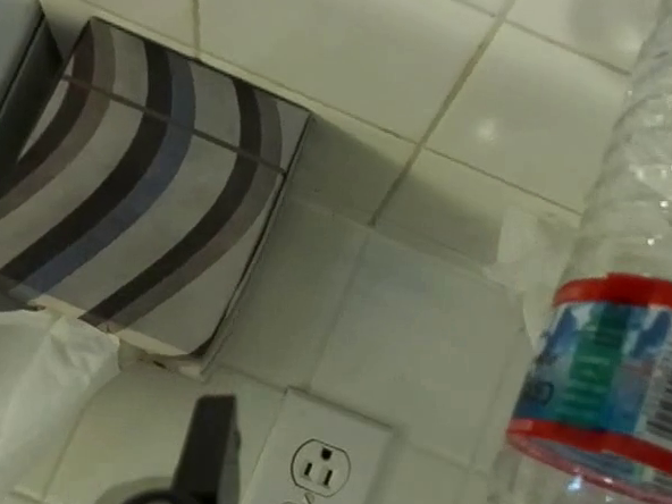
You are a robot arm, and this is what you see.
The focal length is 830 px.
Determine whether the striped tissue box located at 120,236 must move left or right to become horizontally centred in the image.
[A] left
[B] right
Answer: B
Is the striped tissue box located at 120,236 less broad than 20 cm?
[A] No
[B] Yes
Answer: B
